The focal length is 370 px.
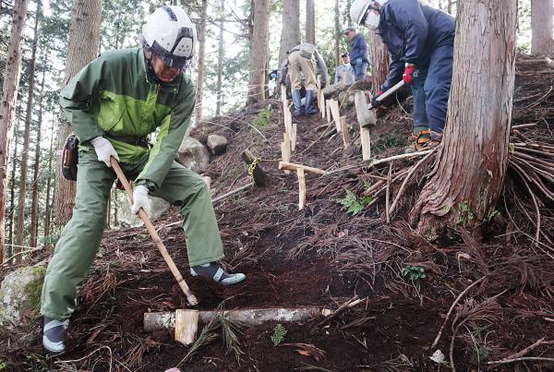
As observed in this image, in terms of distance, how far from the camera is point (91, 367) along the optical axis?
7.23 ft

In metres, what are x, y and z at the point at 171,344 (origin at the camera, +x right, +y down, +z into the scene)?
(-0.66, 0.99, 2.29)

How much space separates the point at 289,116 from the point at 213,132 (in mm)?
2630

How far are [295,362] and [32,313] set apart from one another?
77.4 inches

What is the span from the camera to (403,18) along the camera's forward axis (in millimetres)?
3982

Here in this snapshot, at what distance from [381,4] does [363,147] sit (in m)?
1.66

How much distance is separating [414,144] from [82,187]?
3.39 meters

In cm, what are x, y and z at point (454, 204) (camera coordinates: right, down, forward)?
(136, 14, 282)

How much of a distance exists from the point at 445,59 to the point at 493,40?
1332 mm

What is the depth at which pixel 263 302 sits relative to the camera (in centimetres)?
266

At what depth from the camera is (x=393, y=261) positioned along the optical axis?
2.77 metres

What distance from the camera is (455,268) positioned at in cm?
262

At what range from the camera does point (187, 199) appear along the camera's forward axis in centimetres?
304

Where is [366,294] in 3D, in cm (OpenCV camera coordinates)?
(63, 76, 259)

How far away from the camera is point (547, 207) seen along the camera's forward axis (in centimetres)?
296

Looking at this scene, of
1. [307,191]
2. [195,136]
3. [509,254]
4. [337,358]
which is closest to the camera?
[337,358]

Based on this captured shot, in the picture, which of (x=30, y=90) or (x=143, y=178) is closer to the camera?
(x=143, y=178)

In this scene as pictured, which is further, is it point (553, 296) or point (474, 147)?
point (474, 147)

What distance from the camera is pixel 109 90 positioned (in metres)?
2.85

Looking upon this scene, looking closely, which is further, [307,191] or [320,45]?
[320,45]

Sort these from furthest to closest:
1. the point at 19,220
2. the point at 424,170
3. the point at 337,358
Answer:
the point at 19,220
the point at 424,170
the point at 337,358

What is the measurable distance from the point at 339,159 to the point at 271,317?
3147 millimetres

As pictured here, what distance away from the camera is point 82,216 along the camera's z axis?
8.45ft
